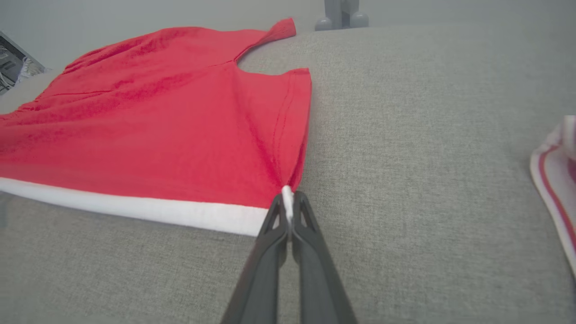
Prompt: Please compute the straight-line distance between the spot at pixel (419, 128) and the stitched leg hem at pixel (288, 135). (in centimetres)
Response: ~9.2cm

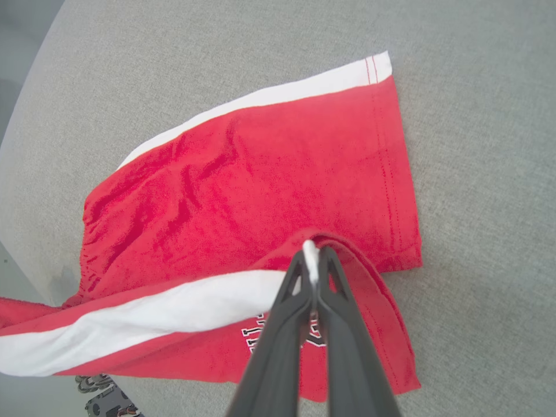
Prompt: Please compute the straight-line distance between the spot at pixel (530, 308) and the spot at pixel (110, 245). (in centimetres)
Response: ~32.0cm

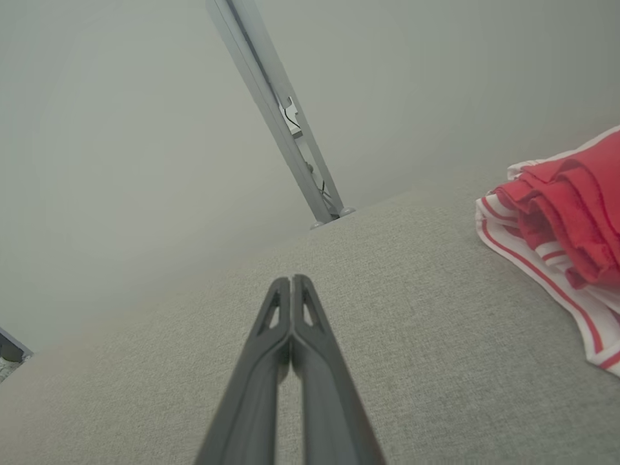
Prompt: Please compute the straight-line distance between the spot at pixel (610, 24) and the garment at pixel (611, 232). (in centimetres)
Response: ~66.4cm

